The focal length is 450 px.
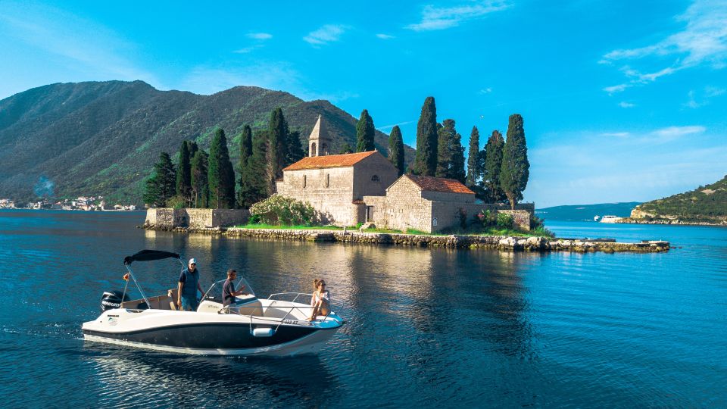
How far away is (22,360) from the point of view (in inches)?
446

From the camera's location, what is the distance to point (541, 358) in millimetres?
12195

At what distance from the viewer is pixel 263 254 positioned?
35344 mm

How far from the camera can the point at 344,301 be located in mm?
18500

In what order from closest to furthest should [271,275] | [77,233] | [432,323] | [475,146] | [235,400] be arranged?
[235,400] → [432,323] → [271,275] → [77,233] → [475,146]

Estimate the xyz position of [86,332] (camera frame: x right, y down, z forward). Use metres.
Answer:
(-7.89, 3.66, 12.96)

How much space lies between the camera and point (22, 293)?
1908cm

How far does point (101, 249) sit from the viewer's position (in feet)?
121

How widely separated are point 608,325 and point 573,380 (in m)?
6.15

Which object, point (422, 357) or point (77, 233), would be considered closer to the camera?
point (422, 357)

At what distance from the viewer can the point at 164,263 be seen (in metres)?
28.2

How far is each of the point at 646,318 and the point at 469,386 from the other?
10603mm

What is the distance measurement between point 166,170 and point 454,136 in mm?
46246

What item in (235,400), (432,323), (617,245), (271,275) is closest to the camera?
(235,400)

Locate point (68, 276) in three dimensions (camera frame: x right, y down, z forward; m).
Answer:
(-15.00, 3.68, 23.12)

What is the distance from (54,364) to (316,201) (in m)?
46.4

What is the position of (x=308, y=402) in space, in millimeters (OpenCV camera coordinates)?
(-1130, 4075, 9359)

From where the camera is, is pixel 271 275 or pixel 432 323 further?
pixel 271 275

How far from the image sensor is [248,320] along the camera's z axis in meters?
11.3

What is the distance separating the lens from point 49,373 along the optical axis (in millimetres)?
10617

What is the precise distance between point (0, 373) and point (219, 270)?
15.7 metres

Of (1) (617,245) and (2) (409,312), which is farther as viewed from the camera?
(1) (617,245)

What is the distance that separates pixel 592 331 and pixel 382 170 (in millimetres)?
42462
